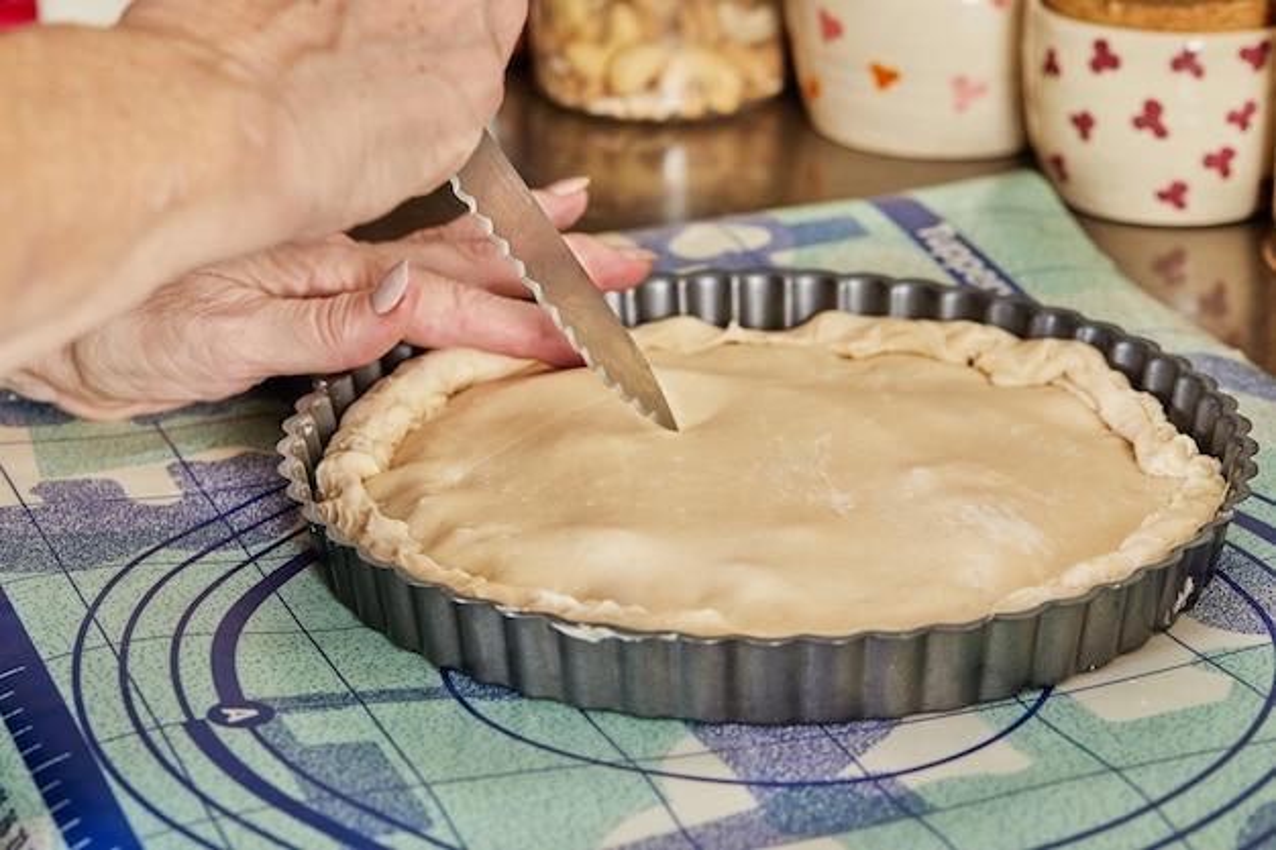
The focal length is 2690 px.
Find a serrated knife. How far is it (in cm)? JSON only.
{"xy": [557, 278], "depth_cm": 80.9}
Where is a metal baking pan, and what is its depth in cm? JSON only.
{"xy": [793, 661], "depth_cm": 70.5}
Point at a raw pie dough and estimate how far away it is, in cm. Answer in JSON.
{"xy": [771, 477], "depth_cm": 79.2}
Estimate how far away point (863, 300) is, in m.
0.925
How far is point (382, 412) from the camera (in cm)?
84.6
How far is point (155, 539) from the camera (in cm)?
82.4
